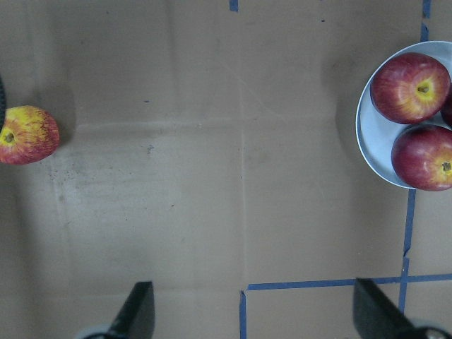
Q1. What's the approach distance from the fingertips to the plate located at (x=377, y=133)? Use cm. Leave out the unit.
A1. 27.1

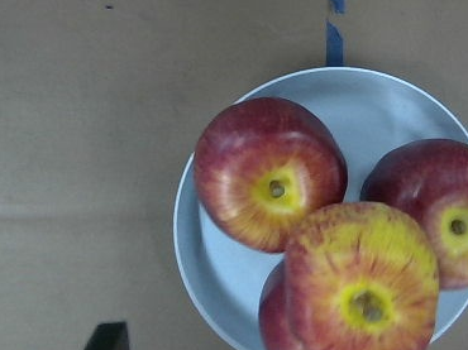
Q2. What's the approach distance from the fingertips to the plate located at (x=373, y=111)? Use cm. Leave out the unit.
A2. 17.9

